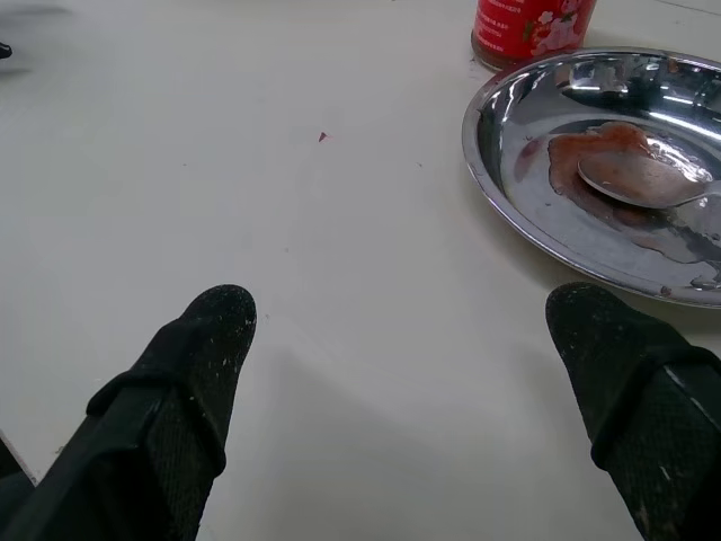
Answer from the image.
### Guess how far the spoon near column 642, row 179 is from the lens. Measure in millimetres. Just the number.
189

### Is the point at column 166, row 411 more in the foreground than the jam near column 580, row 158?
Yes.

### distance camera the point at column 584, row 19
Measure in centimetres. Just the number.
22.8

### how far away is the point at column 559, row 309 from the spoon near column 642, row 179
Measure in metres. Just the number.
0.128

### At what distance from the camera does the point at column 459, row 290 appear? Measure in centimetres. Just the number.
16.1

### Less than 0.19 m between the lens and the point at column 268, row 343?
Yes.

